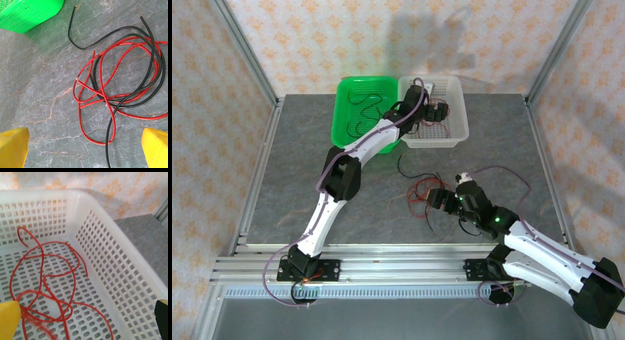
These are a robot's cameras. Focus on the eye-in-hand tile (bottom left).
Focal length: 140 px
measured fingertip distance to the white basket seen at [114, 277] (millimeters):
162
